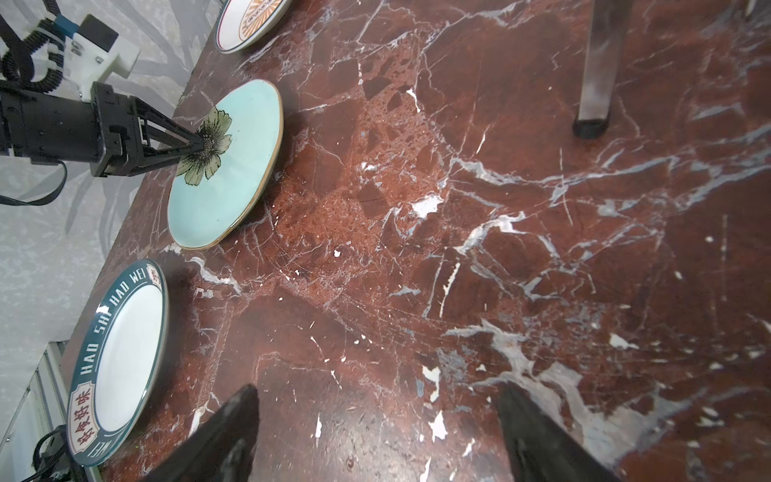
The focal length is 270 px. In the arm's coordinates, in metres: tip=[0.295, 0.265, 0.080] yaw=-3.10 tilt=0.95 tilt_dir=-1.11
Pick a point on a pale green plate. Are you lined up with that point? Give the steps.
Pale green plate: pixel (210, 206)
Going straight down, the gripper lands at: (441, 382)
Error right in the image ≈ -0.261 m
Error up in the image ≈ 0.165 m
Image right, in the arm's axes = (cos(yaw), sin(yaw)) = (cos(-3.10), sin(-3.10)) = (-0.999, -0.042)
Image up, in the arm's axes = (-sin(yaw), cos(yaw)) = (0.042, -0.999)
Move = error right × image right + error up × image up = -0.261 × (-0.999, -0.042) + 0.165 × (0.042, -0.999) = (0.268, -0.154) m
Target = tip + move = (0.295, 0.265) + (0.268, -0.154) = (0.563, 0.111) m
Length of the move = √(0.268² + (-0.154)²) = 0.309 m
Lined up (within 0.02 m)? 0.309 ≥ 0.02, so no
